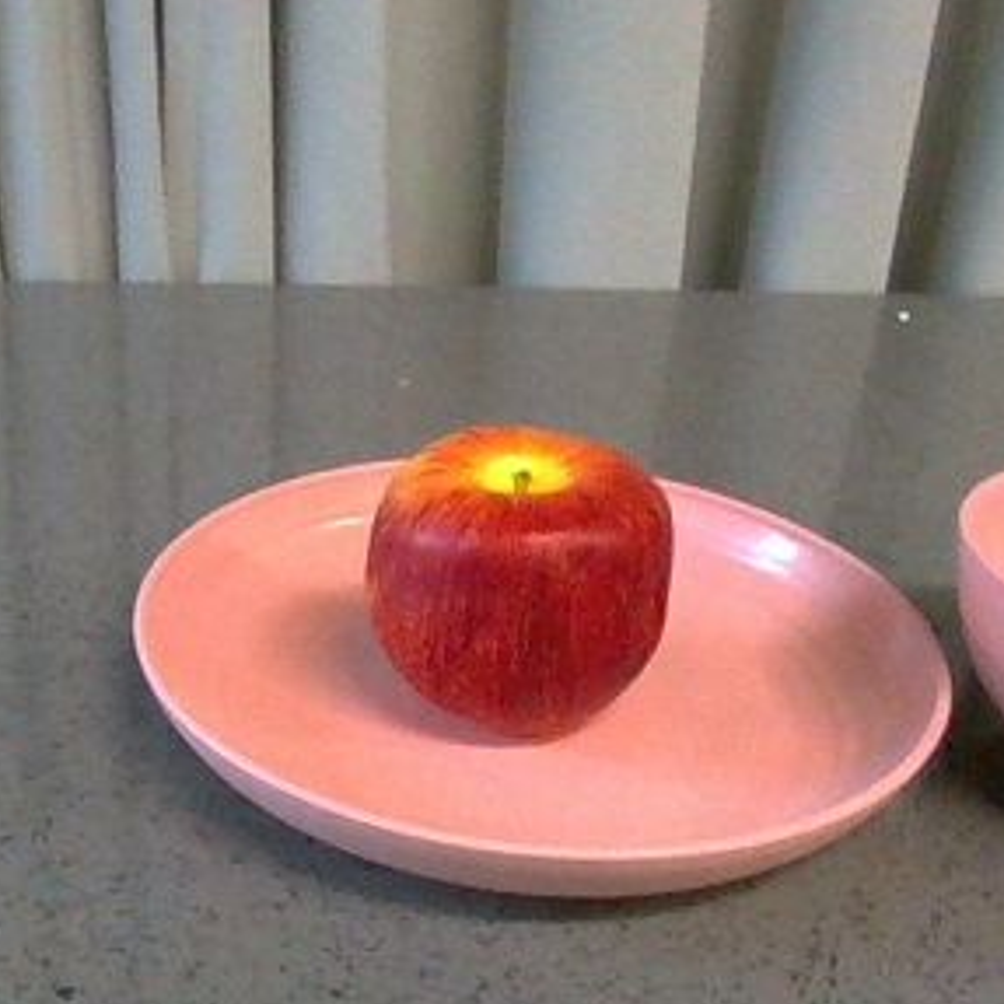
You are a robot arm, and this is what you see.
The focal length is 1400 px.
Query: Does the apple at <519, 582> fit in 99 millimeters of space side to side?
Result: yes
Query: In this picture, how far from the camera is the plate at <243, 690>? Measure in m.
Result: 0.349 meters
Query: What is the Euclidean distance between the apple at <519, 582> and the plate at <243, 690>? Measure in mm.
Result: 82 millimeters
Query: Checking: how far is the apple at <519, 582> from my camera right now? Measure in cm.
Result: 30.0 centimeters
